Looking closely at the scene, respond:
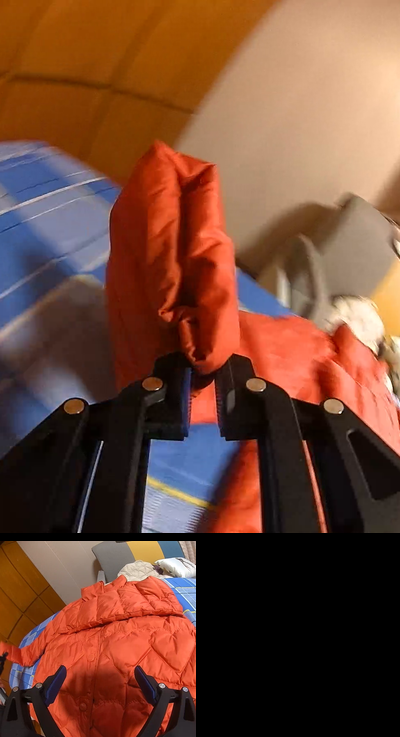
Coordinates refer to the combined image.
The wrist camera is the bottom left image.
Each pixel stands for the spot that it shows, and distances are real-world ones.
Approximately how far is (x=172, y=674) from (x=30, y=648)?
22.46 inches

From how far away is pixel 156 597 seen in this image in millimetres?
207

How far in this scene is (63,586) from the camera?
4.456ft

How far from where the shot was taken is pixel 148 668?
13.1 centimetres

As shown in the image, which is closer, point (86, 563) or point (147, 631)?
point (147, 631)

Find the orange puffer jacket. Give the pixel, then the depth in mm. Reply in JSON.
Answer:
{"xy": [123, 646], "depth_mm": 165}

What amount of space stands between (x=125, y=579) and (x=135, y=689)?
1.365 feet

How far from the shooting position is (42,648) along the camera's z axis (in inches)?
13.68

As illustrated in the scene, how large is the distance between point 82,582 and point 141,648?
1531 millimetres

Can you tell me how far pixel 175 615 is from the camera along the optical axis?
0.165 meters

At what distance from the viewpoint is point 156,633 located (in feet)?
0.508

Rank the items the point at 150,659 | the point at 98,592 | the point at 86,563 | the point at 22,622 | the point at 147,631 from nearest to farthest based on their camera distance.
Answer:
1. the point at 150,659
2. the point at 147,631
3. the point at 98,592
4. the point at 22,622
5. the point at 86,563

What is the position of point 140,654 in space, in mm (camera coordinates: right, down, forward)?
(75, 26, 149)

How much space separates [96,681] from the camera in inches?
5.98

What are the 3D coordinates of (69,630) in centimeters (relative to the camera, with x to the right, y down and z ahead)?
(-9.1, -2.6, 28.5)

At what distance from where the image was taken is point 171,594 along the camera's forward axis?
18.5 centimetres

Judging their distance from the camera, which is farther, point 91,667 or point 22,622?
point 22,622

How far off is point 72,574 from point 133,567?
0.992m
